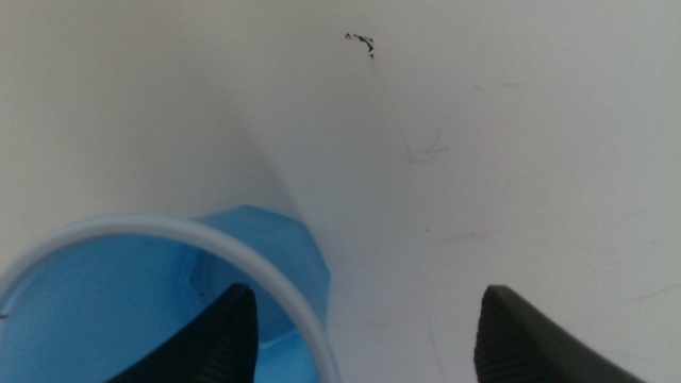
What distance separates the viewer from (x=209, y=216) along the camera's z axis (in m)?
0.162

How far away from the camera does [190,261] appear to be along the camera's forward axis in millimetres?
162

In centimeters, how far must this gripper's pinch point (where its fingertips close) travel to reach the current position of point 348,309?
4.5

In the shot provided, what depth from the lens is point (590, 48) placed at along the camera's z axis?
145 millimetres

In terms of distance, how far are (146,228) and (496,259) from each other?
11.3 cm

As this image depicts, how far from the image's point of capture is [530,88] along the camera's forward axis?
0.149m

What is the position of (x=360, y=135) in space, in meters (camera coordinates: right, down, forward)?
(0.006, -0.018, 0.156)

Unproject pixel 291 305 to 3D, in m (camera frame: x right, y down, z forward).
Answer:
(-0.016, 0.037, 0.156)

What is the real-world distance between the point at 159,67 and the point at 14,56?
4.6cm

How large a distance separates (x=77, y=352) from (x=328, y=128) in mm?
94

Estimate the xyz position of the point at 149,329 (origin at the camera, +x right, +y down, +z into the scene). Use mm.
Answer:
(-59, 43, 148)

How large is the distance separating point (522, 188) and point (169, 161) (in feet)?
0.371

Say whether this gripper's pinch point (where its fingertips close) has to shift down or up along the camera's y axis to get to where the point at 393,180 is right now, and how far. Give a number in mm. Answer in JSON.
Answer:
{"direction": "up", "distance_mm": 35}

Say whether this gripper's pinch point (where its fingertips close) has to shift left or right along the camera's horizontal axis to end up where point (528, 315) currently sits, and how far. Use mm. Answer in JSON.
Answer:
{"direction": "right", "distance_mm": 32}

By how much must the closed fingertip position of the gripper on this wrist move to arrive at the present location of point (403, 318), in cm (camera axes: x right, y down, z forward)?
(1.5, 1.1, 4.3)

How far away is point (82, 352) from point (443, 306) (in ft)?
0.349

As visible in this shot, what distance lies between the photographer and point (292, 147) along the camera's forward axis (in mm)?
158

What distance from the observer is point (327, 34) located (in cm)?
15.2

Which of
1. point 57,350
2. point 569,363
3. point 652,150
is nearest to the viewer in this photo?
point 569,363

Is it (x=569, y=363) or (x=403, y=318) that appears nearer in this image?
(x=569, y=363)

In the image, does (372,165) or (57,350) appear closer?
(57,350)

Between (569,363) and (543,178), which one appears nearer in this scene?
(569,363)

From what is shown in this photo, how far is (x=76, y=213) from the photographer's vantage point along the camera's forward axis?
0.162 meters

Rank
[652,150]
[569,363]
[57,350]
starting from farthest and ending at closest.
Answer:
[652,150] → [57,350] → [569,363]

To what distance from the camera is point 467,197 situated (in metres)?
0.155

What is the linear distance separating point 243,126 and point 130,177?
0.040 m

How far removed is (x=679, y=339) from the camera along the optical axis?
15.3cm
